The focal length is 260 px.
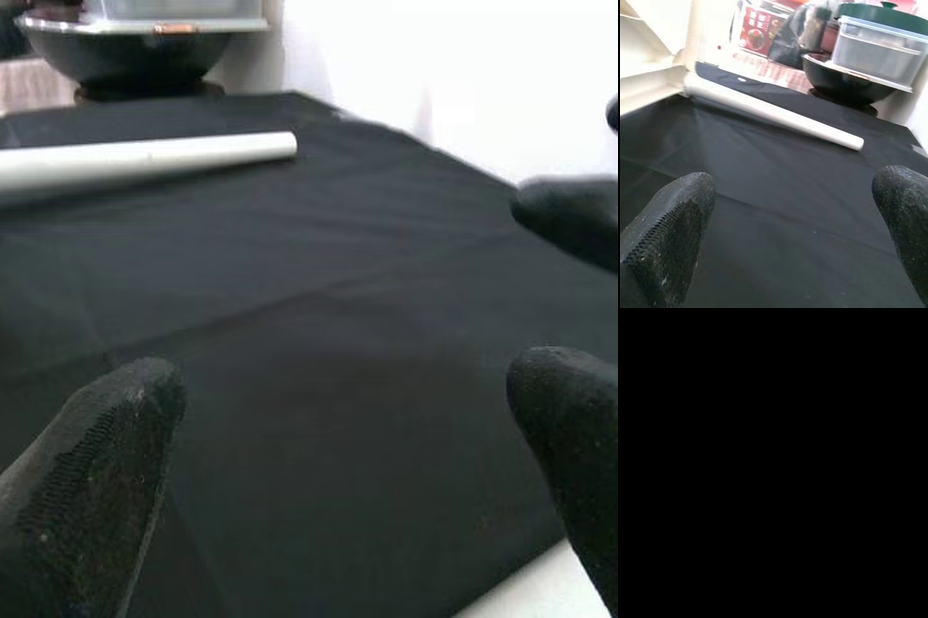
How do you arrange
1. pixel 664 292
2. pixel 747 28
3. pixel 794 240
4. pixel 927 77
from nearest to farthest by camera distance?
1. pixel 664 292
2. pixel 794 240
3. pixel 927 77
4. pixel 747 28

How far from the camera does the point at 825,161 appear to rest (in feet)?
1.531

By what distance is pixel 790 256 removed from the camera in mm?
266

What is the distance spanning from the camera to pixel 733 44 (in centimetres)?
115.1

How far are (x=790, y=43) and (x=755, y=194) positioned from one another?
925 millimetres

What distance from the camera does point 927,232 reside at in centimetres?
7.0

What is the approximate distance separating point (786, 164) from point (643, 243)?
0.370m

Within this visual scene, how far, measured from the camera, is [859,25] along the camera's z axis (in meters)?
0.721

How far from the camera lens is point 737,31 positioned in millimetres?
1131

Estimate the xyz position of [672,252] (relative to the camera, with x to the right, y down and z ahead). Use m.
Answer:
(-0.026, 0.025, 0.067)

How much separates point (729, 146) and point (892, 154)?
364 millimetres

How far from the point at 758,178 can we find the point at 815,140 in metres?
0.198

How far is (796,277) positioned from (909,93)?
720mm

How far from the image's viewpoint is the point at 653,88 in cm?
44.3

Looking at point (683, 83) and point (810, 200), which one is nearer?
point (810, 200)

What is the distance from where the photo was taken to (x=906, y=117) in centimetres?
75.2

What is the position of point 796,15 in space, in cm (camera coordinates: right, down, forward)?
(9.2, -57.4, 106.2)

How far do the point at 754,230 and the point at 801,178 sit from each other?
0.140m

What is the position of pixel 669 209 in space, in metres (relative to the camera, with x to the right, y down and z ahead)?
(-0.028, 0.015, 0.070)

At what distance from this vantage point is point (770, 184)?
36.8 cm

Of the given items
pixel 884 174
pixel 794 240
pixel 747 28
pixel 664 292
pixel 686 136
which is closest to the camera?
pixel 664 292

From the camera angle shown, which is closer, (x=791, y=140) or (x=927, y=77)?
(x=791, y=140)

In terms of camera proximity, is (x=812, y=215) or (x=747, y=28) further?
(x=747, y=28)
